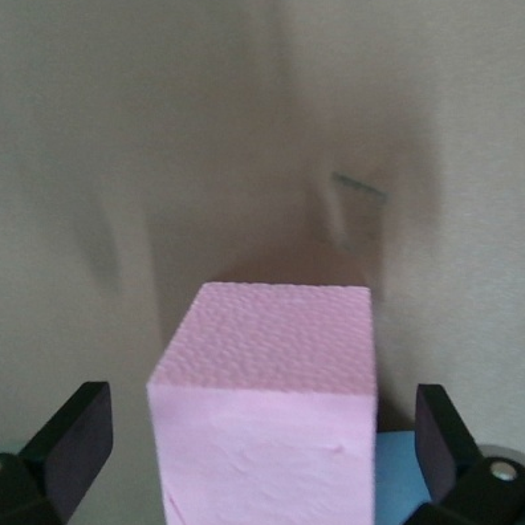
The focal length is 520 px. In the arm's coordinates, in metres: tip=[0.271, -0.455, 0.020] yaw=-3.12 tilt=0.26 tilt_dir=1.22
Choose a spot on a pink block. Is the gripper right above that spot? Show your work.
Pink block: pixel (264, 419)
Going straight down, the gripper lands at: (263, 413)
Error right in the image ~ 0.005 m
Error up in the image ~ 0.023 m
Image right, in the arm's axes = (cos(yaw), sin(yaw)) = (cos(-3.12), sin(-3.12)) = (-1.000, -0.022)
Image up, in the arm's axes = (-sin(yaw), cos(yaw)) = (0.022, -1.000)
Move = error right * image right + error up * image up = 0.005 * (-1.000, -0.022) + 0.023 * (0.022, -1.000) = (-0.004, -0.023) m
New position = tip + move = (0.271, -0.455) + (-0.004, -0.023) = (0.267, -0.478) m
Distance to move = sqrt((-0.004)**2 + (-0.023)**2) = 0.023 m
Lined up (within 0.02 m)? 0.023 >= 0.02, so no
